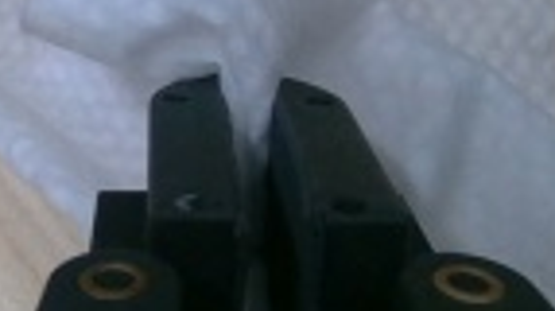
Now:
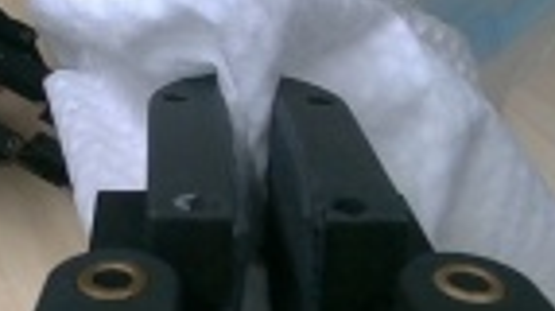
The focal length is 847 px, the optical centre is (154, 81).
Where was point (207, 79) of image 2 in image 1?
moved
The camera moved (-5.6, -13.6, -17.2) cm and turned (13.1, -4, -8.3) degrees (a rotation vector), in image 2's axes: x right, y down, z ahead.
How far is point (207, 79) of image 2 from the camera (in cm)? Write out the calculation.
Same point in image 1: it moved, so can't triangulate
Depth by eye ≈ 11.4 cm
